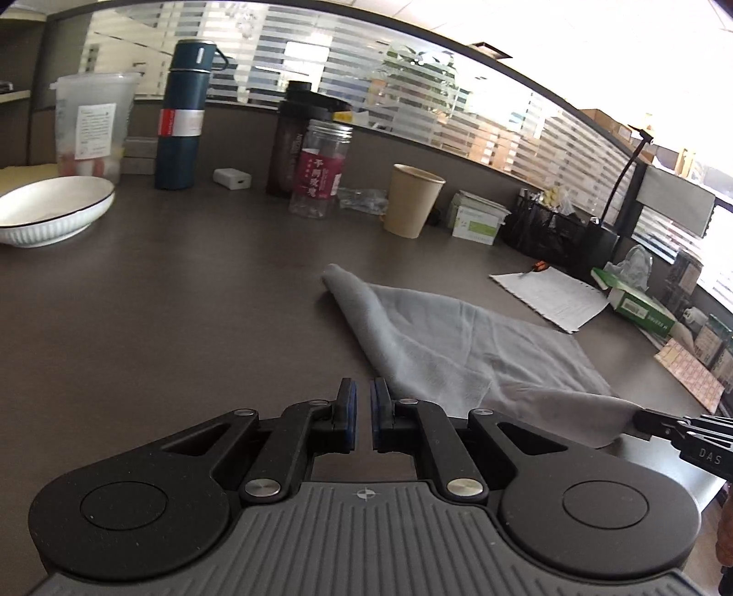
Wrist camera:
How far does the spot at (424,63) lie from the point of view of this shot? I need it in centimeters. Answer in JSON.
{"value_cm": 49.4}
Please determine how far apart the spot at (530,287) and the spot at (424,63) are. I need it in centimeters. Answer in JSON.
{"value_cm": 43.1}
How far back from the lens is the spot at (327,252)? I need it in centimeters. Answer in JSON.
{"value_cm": 36.6}
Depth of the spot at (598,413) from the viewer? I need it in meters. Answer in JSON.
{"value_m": 0.211}
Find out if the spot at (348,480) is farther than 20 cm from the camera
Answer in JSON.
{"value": false}
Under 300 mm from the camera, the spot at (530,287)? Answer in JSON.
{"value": false}
